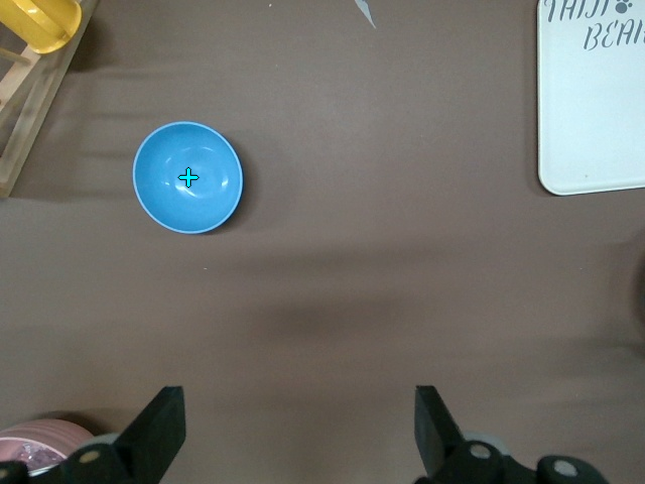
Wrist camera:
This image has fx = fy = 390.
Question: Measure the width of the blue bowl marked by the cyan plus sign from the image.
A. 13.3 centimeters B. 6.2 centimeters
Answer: A

